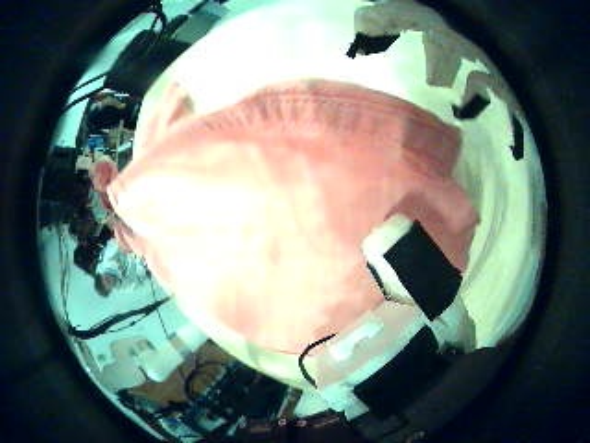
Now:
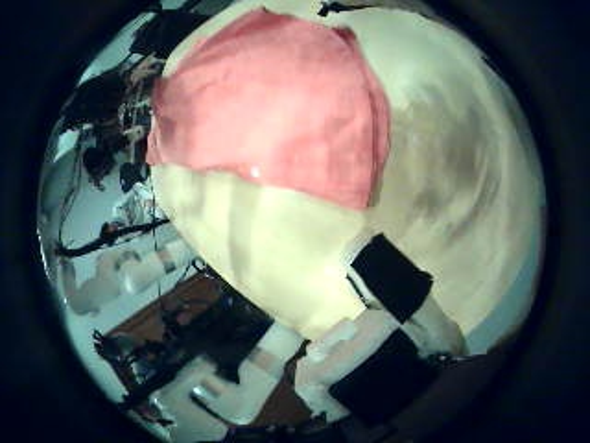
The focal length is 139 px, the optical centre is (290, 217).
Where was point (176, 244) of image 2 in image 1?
[187, 330]
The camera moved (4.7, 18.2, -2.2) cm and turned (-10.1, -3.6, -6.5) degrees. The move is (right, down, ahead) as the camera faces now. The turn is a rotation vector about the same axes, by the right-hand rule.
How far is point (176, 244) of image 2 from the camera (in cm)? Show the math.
Match in image 1: (187, 330)
Lens distortion: too large to triangulate
Estimated depth ≈ 40.8 cm
